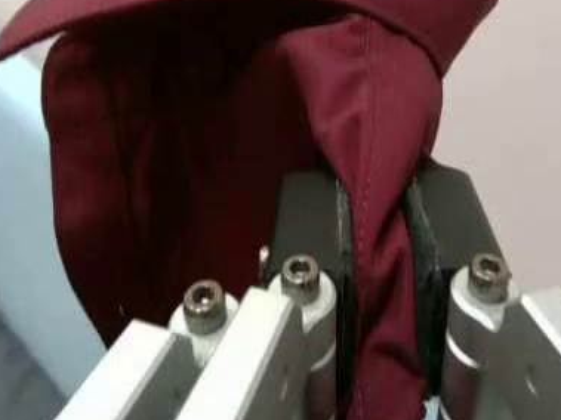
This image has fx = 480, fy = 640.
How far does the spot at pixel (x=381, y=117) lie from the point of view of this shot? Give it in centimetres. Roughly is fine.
11 cm

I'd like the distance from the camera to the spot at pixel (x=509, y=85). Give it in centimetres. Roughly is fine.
58 cm

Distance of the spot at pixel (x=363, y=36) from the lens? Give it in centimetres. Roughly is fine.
12 cm

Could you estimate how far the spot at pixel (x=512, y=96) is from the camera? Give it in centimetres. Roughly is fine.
58 cm

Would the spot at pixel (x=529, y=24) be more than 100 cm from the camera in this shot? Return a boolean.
false

